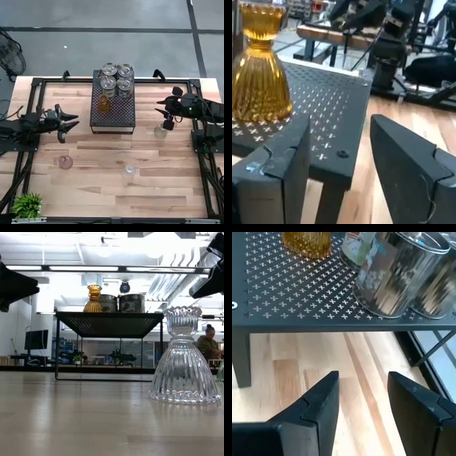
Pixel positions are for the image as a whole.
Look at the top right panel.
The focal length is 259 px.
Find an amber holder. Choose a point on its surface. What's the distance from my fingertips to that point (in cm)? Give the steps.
Where the fingertips would meet: at (343, 131), depth ≈ 11.0 cm
Amber holder: at (254, 68), depth ≈ 21.4 cm
Forward = object depth - fingertip depth = 21.4 - 11.0 = 10.4 cm
Right of the fingertips ≈ -6.4 cm
Down from the fingertips ≈ -3.4 cm
Straight-line distance = sqrt(forward^2 + right^2 + down^2) = sqrt(10.4^2 + (-6.4)^2 + (-3.4)^2) = 12.7 cm
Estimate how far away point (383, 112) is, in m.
0.607
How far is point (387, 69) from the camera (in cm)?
69.7
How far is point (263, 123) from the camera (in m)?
0.209
